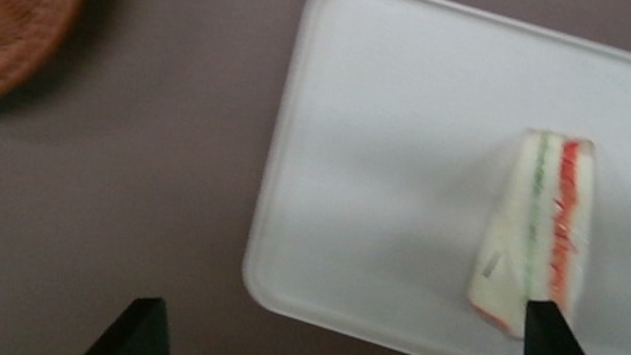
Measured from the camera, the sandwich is 401 mm away.
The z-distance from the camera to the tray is 439 mm.
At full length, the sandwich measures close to 141 mm.
